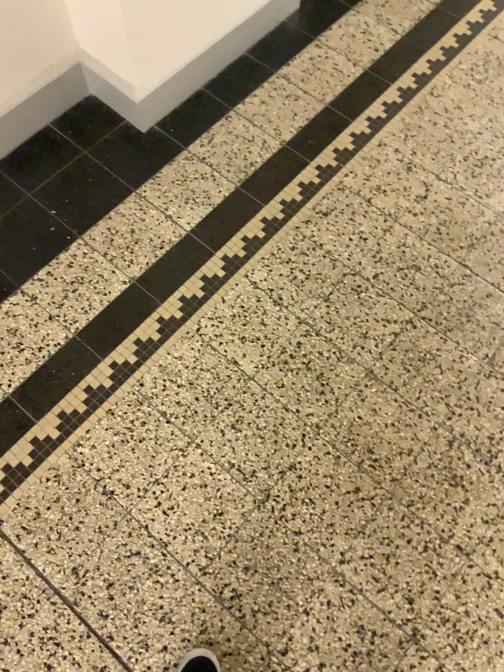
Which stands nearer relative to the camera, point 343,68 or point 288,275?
point 288,275

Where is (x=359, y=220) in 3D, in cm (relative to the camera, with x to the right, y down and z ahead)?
(30, -30, 152)

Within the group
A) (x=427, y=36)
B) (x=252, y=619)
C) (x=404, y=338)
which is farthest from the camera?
(x=427, y=36)

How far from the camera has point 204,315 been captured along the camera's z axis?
1395mm

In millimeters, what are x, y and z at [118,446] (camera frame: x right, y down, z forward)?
(-301, 265, 1259)

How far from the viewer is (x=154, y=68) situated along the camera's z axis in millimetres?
1521

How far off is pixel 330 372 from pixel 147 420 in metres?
0.45

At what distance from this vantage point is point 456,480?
4.05ft

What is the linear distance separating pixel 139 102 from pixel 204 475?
1038 millimetres

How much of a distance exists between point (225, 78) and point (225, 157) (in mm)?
315

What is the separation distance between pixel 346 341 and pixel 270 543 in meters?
0.51

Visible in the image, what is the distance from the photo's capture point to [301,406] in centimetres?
130

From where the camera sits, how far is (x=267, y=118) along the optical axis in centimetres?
167

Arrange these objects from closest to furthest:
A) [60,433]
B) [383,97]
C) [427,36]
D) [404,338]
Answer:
[60,433]
[404,338]
[383,97]
[427,36]

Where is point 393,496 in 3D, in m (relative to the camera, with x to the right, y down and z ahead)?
(0.31, 0.37, 1.22)

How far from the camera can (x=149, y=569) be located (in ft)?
3.79

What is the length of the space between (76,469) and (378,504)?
0.67 meters

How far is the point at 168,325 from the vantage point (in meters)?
1.38

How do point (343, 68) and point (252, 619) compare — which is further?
point (343, 68)

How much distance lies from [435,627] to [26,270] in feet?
4.12

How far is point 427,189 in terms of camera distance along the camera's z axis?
157 cm

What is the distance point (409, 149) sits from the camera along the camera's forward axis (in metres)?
1.63
